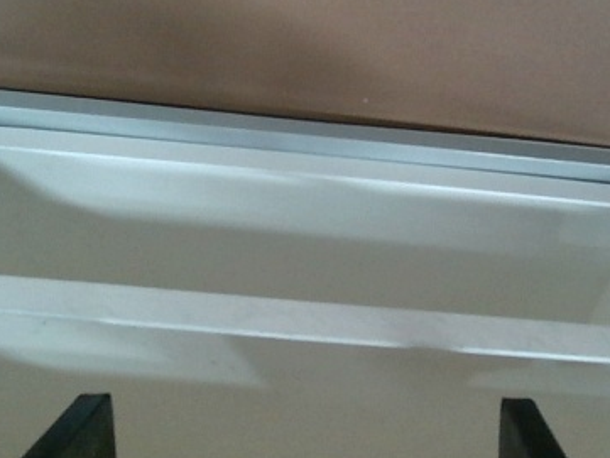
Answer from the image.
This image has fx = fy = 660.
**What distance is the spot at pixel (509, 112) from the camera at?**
approx. 230 mm

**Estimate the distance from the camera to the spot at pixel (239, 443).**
approx. 212 mm

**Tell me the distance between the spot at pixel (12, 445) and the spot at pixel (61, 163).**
approx. 93 mm

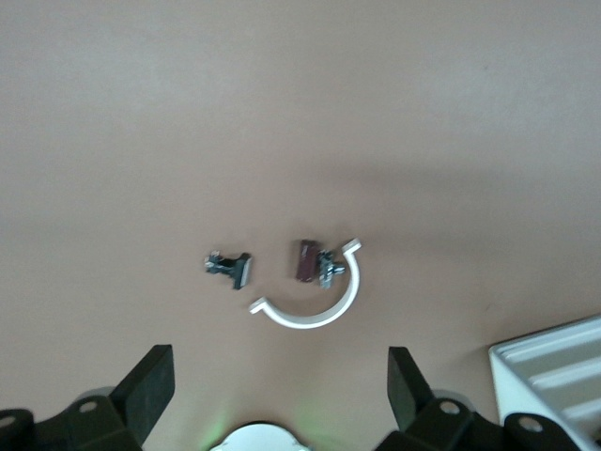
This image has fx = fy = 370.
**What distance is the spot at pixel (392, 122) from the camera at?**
approx. 520 mm

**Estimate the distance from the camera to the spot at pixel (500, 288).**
approx. 615 mm

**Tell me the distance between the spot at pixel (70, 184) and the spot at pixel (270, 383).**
approx. 448 mm

